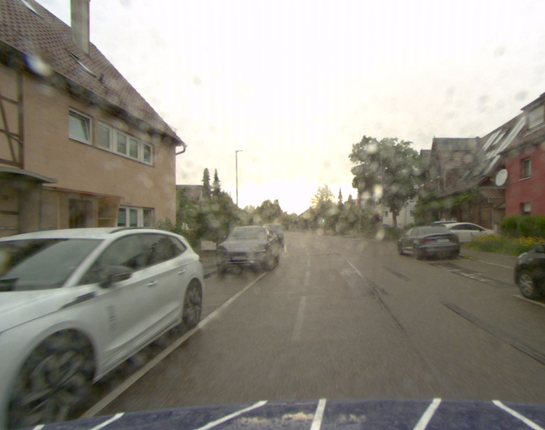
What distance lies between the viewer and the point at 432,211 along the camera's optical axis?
112 ft

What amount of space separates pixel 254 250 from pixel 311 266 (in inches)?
132

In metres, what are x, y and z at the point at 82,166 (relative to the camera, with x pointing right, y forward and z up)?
(-5.74, 11.69, 1.46)

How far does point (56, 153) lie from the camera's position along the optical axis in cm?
1075

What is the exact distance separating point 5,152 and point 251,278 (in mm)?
7049

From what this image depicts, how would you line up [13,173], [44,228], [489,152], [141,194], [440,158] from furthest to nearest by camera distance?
[440,158] → [489,152] → [141,194] → [44,228] → [13,173]

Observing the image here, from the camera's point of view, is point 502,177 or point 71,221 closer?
point 71,221

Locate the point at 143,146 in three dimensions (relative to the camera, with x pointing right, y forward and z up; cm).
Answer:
(-511, 1520, 278)

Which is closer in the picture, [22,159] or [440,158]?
[22,159]

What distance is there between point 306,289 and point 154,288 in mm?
5119

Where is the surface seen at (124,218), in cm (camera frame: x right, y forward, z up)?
(-542, 1387, -18)

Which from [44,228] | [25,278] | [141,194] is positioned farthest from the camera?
[141,194]

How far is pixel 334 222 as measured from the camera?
63.9m

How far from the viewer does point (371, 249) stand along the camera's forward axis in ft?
70.9

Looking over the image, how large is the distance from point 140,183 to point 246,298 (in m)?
8.54

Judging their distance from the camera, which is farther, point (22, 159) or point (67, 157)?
point (67, 157)

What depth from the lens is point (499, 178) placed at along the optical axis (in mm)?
18427

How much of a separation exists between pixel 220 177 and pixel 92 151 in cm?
6566

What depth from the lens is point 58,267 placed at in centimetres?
456

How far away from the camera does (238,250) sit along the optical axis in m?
11.8

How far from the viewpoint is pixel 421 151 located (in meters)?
37.4

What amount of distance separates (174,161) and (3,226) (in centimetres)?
899

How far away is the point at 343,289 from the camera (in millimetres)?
8746
